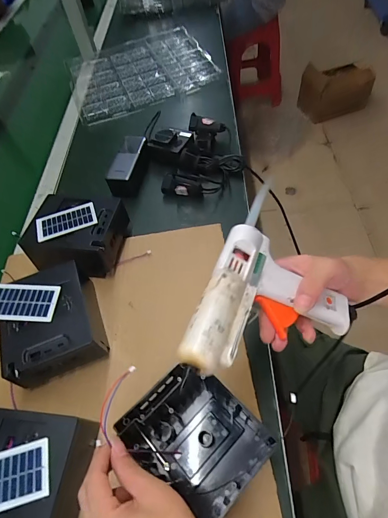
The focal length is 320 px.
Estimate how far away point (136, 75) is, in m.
0.886
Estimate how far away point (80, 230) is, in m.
0.500
